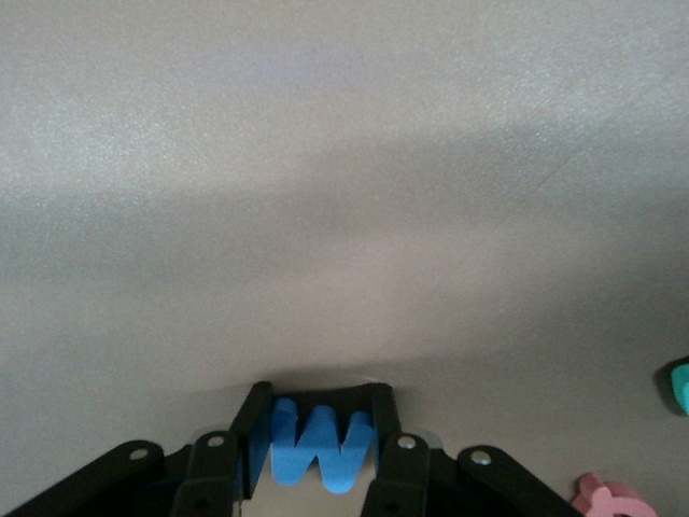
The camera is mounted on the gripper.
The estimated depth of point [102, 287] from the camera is 14.4 centimetres.
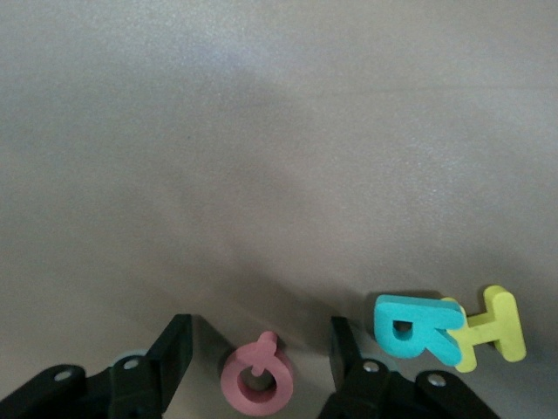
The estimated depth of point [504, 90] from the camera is 13.0 centimetres.
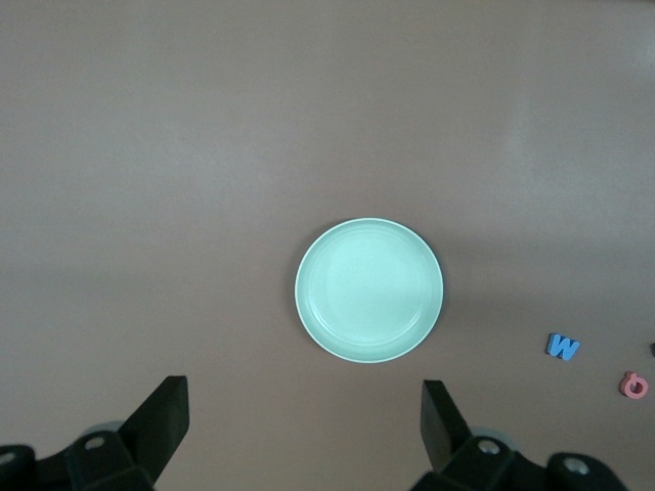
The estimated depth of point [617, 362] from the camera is 56.8 centimetres.
